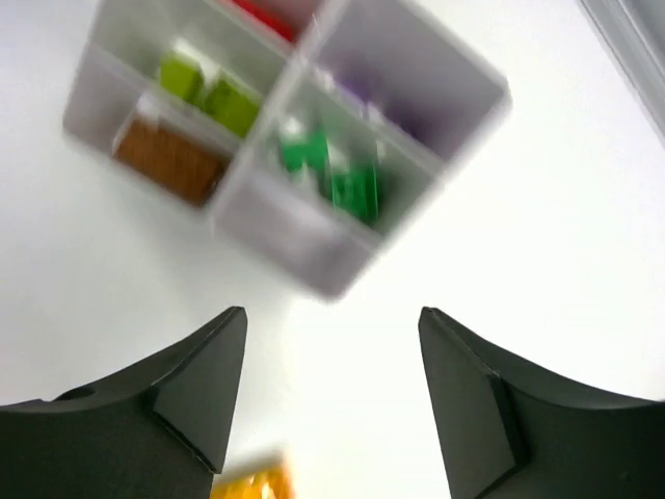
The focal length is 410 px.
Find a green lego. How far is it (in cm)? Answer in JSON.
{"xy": [181, 77], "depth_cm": 26.4}
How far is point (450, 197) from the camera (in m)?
0.339
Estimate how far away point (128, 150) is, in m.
0.270
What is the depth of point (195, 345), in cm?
10.1
